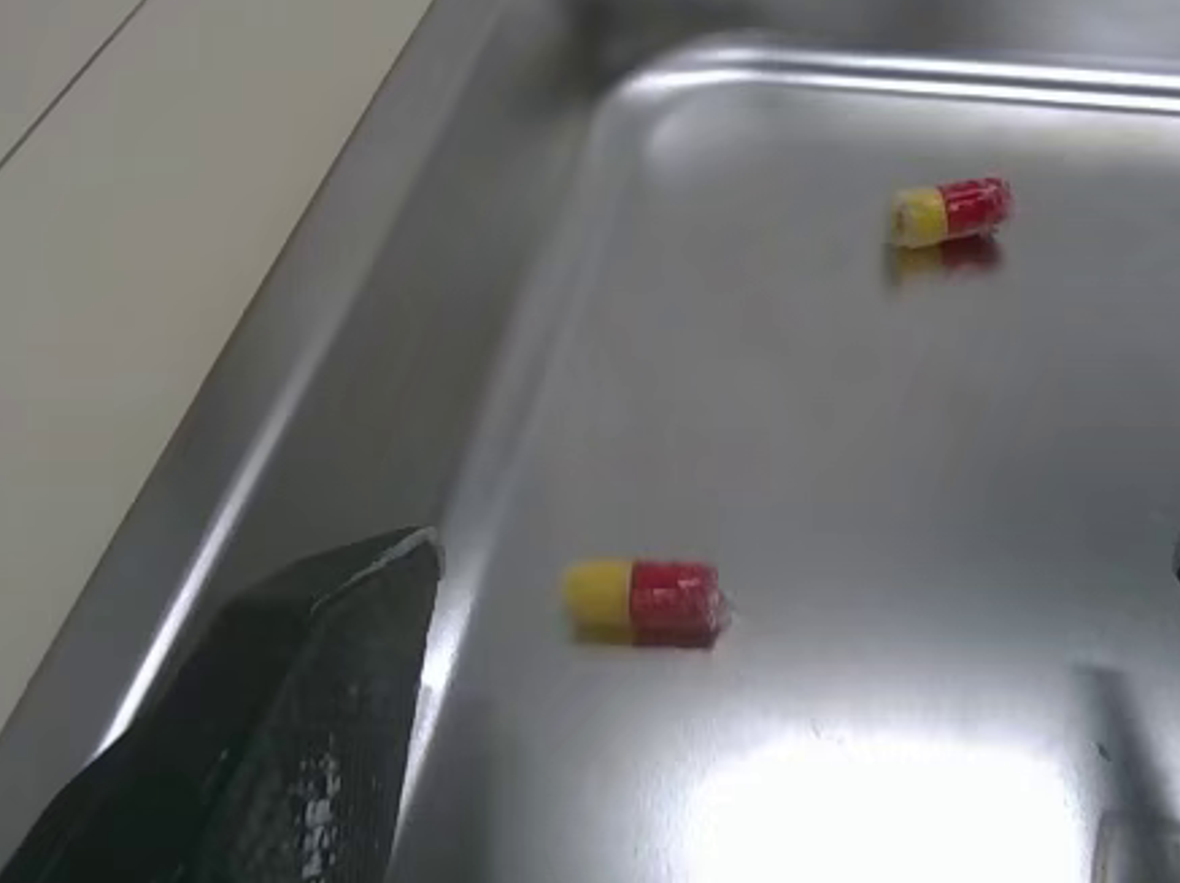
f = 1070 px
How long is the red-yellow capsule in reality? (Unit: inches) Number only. 0.7
